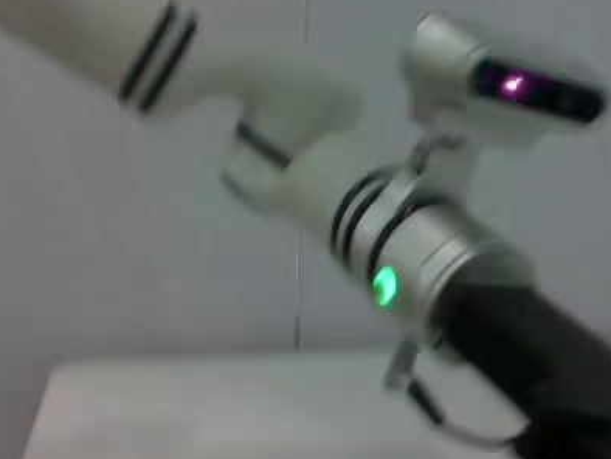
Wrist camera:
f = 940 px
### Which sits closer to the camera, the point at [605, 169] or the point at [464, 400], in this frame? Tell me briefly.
I'd say the point at [464, 400].

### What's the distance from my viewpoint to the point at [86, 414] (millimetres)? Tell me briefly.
Its depth is about 658 mm.

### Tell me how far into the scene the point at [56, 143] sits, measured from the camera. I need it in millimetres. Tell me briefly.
I'd estimate 758 mm.

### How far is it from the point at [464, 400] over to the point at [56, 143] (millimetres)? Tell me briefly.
374 mm

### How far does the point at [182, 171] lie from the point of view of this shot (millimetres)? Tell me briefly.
Its depth is about 780 mm.

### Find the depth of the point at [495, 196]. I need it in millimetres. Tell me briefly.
The point at [495, 196] sits about 836 mm away.

